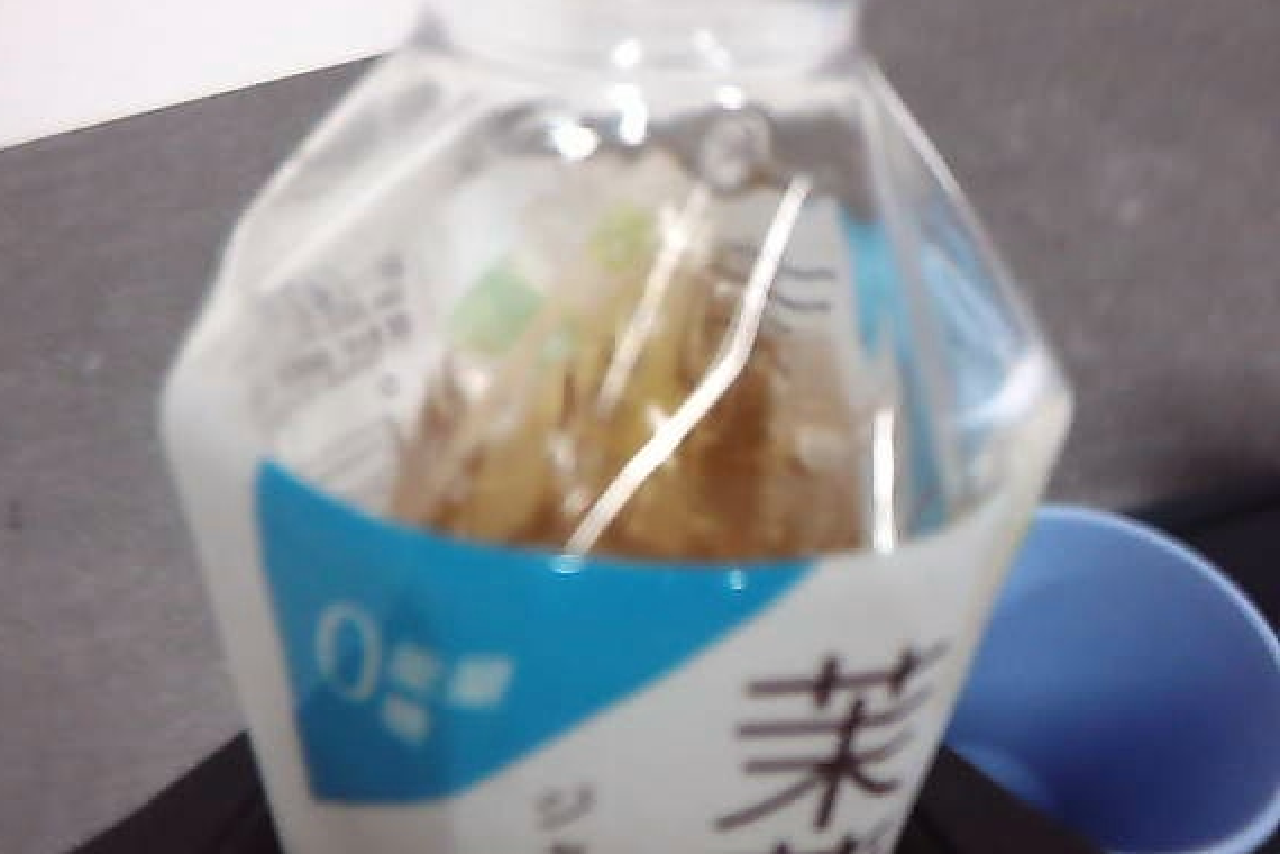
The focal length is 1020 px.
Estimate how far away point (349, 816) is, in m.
0.068
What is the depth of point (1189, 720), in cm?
24.3
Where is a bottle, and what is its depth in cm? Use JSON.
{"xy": [668, 675], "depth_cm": 5.8}
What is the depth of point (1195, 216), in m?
0.461
